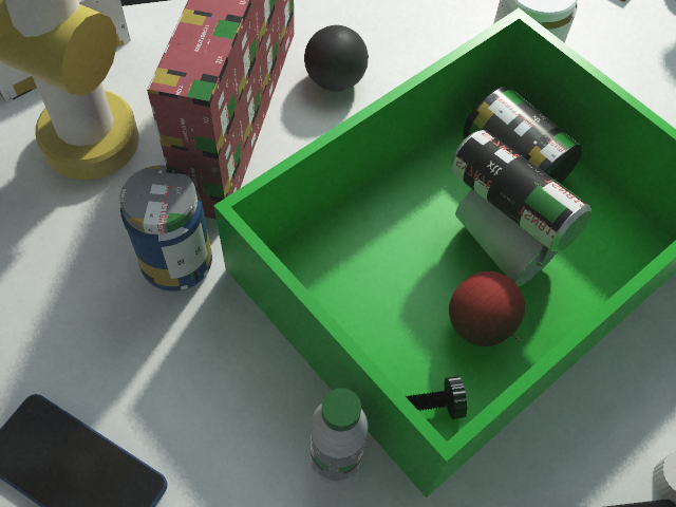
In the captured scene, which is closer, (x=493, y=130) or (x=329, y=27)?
(x=493, y=130)

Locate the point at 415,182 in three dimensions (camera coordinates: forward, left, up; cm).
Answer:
(88.1, -8.5, 7.8)

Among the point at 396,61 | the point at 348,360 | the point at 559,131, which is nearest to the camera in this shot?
the point at 348,360

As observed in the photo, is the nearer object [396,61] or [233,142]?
[233,142]

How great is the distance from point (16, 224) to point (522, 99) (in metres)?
0.551

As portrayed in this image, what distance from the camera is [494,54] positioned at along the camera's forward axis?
0.871 m

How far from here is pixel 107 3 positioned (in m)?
0.910

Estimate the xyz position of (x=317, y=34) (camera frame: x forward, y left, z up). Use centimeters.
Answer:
(90.1, 2.3, 24.7)

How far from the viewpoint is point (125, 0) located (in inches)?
74.75

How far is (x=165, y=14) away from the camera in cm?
99.9

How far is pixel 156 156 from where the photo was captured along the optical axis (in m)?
0.890

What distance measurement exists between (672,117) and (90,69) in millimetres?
656

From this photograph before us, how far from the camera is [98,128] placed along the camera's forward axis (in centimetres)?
84.0

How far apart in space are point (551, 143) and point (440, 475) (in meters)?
0.363

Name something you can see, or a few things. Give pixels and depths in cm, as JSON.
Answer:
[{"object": "box", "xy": [219, 89], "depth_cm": 70.4}, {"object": "bottle", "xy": [338, 436], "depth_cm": 61.6}, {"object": "can", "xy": [521, 190], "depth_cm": 73.2}, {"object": "bolt", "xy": [444, 398], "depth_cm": 73.0}]

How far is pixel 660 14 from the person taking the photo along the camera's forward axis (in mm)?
1029

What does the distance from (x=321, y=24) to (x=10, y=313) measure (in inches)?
19.85

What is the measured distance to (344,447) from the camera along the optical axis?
62.6 cm
